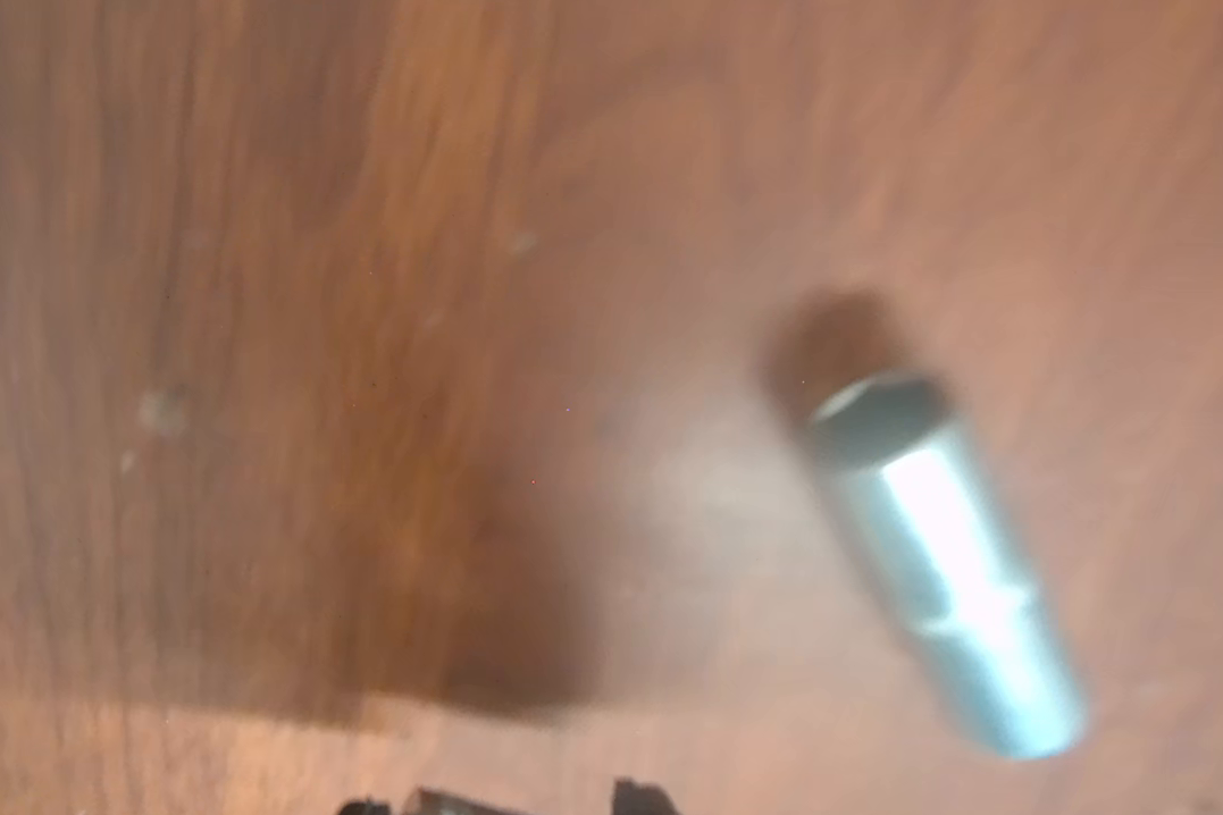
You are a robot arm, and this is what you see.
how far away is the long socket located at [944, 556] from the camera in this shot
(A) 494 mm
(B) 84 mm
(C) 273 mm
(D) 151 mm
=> B
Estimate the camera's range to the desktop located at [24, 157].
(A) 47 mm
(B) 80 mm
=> B
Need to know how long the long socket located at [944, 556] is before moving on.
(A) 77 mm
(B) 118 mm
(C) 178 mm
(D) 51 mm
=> D
